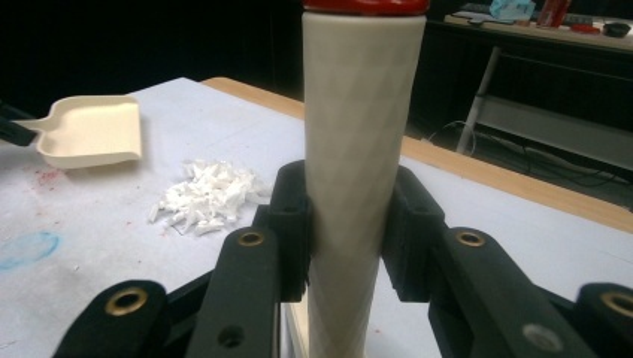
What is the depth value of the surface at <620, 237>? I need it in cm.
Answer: 35.2 cm.
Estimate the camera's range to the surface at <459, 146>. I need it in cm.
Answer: 164.3 cm.
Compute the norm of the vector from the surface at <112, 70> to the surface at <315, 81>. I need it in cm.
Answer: 126.7 cm.
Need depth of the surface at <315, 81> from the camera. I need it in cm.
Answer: 7.0 cm.
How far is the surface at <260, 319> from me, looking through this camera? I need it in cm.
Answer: 5.1 cm.
